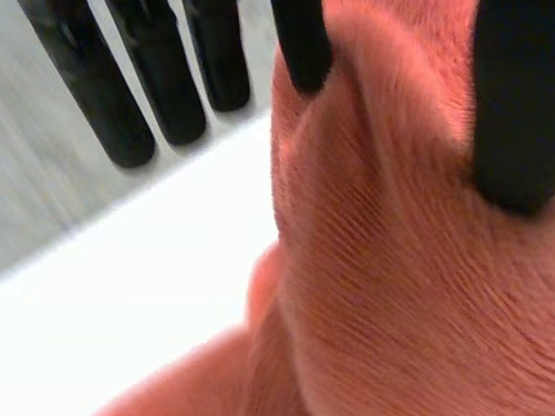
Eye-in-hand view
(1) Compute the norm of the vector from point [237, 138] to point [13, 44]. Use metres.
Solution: 0.313 m
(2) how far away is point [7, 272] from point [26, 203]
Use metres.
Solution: 0.089 m
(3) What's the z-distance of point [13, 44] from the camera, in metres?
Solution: 0.603 m
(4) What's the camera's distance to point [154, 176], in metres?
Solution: 0.734 m
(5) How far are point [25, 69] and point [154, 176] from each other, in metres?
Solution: 0.214 m
